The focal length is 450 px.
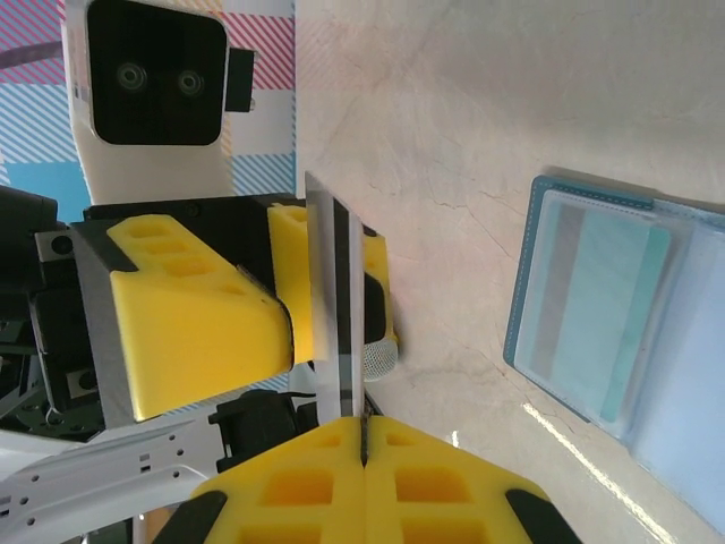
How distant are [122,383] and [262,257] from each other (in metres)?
0.07

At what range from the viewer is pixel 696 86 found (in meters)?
0.15

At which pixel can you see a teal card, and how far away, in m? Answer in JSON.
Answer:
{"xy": [595, 312], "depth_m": 0.187}

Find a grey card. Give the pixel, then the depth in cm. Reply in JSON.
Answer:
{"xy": [337, 282], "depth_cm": 8.5}

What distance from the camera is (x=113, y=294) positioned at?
0.09 metres

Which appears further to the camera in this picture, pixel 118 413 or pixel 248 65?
pixel 248 65

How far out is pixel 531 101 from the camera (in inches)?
8.46

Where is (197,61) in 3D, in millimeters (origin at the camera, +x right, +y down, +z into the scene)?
(-52, -69, 145)

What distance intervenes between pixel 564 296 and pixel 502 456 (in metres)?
0.12

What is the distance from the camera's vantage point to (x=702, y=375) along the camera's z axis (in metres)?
0.15

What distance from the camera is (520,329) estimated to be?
22.9 centimetres

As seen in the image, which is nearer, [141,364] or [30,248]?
[141,364]

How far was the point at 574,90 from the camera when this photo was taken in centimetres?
19.2

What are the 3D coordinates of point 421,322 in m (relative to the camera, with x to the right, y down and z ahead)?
(0.050, 0.038, 0.344)

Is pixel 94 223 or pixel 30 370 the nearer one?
pixel 94 223

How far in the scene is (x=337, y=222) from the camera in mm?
80

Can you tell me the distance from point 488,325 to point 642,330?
0.10m

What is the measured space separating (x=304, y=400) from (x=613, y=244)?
0.37m

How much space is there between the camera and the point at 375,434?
80 mm
